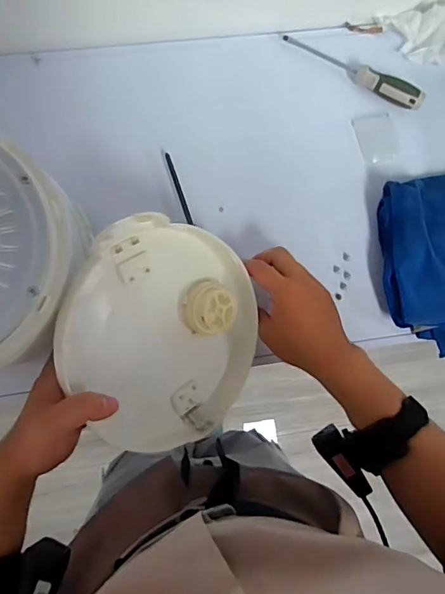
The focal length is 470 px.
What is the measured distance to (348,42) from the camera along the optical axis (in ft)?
2.002

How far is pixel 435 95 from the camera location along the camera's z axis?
0.593 metres

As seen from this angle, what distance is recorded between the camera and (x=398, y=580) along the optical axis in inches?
11.12

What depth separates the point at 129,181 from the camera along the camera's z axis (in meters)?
0.567

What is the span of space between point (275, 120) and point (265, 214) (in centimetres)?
11.4

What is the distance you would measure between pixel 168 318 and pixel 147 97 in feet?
0.912

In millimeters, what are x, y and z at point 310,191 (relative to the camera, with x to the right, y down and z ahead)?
(109, -129, 582)

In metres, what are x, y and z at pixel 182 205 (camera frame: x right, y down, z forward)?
(-0.046, -0.105, 0.548)

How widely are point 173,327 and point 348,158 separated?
0.314m

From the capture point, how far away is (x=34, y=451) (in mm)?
360

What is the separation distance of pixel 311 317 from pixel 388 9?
416 mm

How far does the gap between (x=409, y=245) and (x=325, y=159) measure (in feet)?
0.483

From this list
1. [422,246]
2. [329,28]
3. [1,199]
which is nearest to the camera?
[1,199]

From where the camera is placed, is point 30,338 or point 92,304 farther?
point 92,304

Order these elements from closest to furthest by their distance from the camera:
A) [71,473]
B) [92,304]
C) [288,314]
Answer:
[92,304], [288,314], [71,473]

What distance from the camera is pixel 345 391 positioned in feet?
1.508

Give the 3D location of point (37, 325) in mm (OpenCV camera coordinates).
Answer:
(-142, 22, 364)

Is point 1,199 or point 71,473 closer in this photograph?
point 1,199

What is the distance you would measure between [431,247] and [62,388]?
42.3 cm

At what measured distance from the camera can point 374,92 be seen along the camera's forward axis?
59.0 cm

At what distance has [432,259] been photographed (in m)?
0.542

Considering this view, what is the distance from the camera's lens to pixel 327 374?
465 millimetres

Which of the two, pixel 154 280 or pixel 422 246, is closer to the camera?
pixel 154 280
